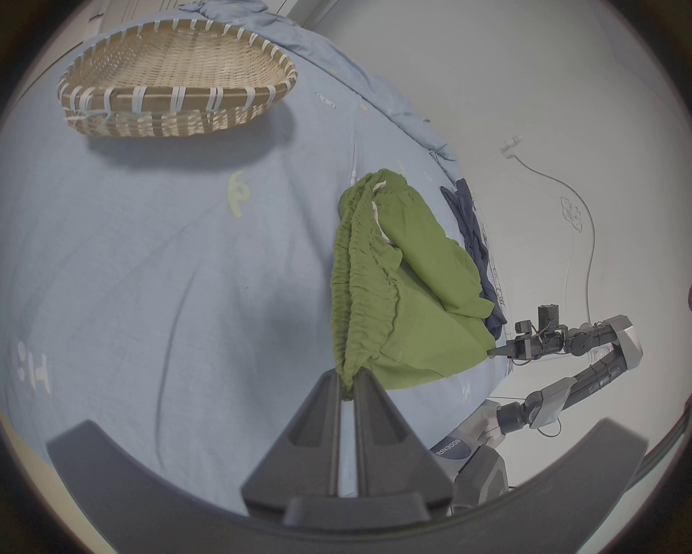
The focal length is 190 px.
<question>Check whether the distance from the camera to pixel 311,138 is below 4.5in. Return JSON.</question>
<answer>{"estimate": false}</answer>
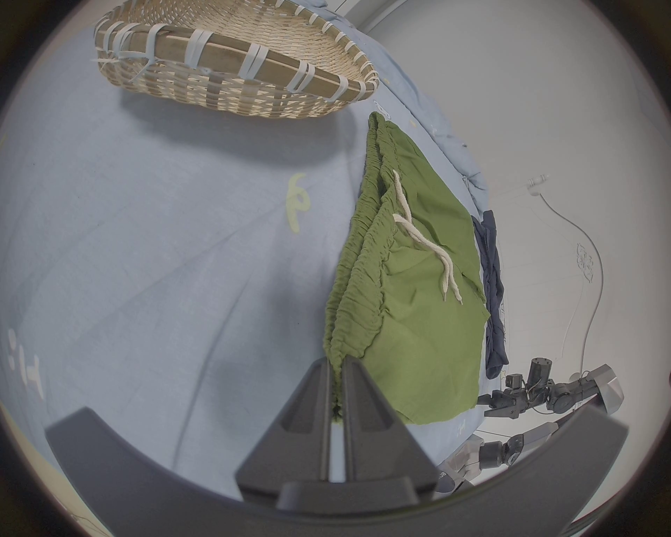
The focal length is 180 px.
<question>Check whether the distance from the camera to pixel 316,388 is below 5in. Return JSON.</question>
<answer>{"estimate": true}</answer>
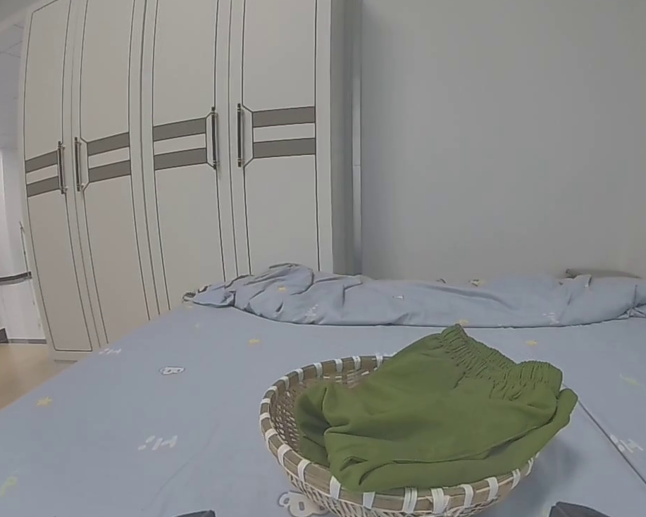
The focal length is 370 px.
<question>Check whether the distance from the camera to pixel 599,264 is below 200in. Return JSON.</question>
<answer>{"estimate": true}</answer>
